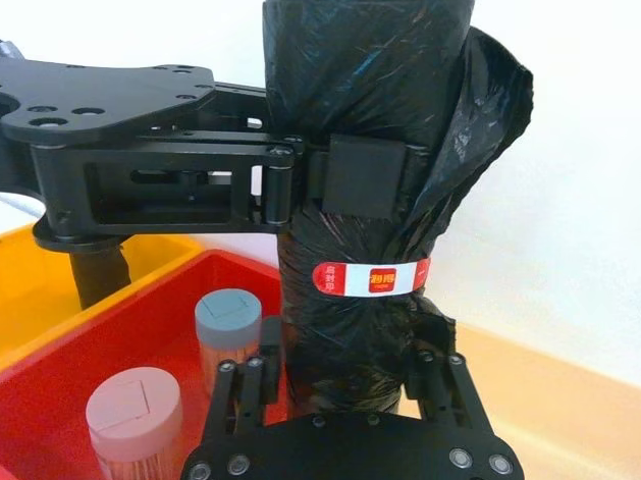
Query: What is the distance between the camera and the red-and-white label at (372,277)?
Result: 12.1 cm
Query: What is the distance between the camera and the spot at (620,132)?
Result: 23.7 cm
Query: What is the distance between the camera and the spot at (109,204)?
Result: 9.7 cm
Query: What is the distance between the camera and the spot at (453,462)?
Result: 9.9 cm
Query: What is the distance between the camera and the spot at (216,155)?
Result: 9.7 cm
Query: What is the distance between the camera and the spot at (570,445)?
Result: 31.1 cm
